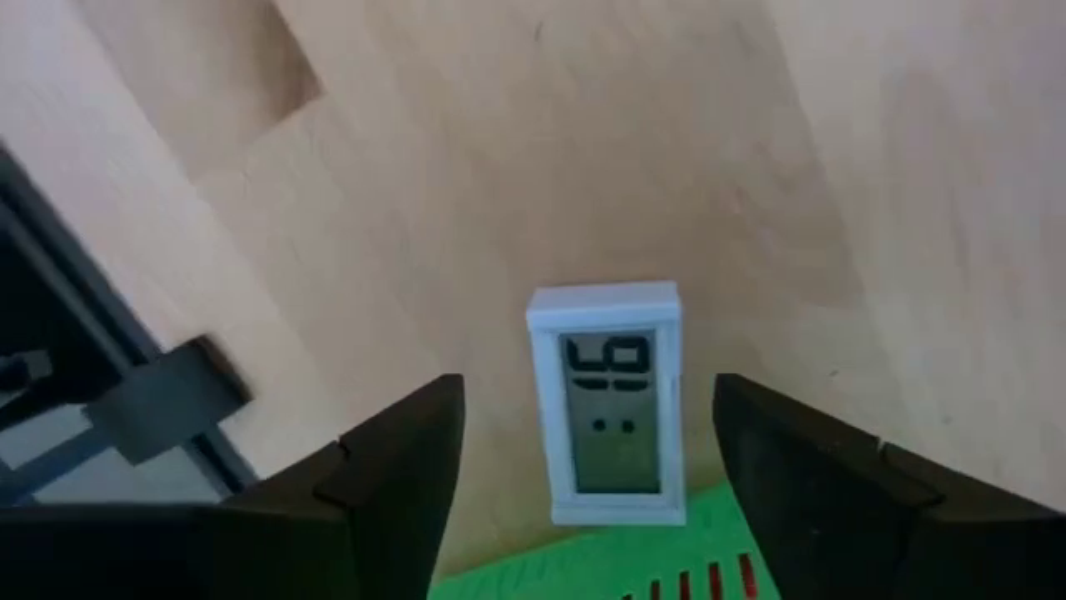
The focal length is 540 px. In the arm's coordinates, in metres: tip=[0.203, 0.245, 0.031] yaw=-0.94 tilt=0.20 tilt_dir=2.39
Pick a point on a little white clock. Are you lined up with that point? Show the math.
Little white clock: at (605, 327)
Going straight down, the gripper lands at: (599, 340)
Gap right in the picture ≈ 0.001 m
Gap up in the picture ≈ 0.004 m
Picture right, in the arm's axes = (cos(yaw), sin(yaw)) = (cos(-0.94), sin(-0.94)) = (0.590, -0.808)
Picture up, in the arm's axes = (-sin(yaw), cos(yaw)) = (0.808, 0.590)
Move = gap right × picture right + gap up × picture up = 0.001 × (0.590, -0.808) + 0.004 × (0.808, 0.590) = (0.004, 0.002) m
Goal = tip + move = (0.203, 0.245) + (0.004, 0.002) = (0.207, 0.247) m
Distance to move = √(0.004² + 0.002²) = 0.004 m
Lined up (within 0.02 m)? 0.004 < 0.02, so yes
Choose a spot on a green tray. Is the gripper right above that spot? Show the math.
Green tray: at (605, 565)
Going straight down, the gripper lands at: (599, 340)
Gap right in the picture ≈ 0.005 m
Gap up in the picture ≈ -0.057 m
Picture right, in the arm's axes = (cos(yaw), sin(yaw)) = (cos(-0.94), sin(-0.94)) = (0.590, -0.808)
Picture up, in the arm's axes = (-sin(yaw), cos(yaw)) = (0.808, 0.590)
Move = gap right × picture right + gap up × picture up = 0.005 × (0.590, -0.808) + (-0.057) × (0.808, 0.590) = (-0.043, -0.038) m
Goal = tip + move = (0.203, 0.245) + (-0.043, -0.038) = (0.160, 0.207) m
Distance to move = √((-0.043)² + (-0.038)²) = 0.057 m
Lined up (within 0.02 m)? 0.057 ≥ 0.02, so no
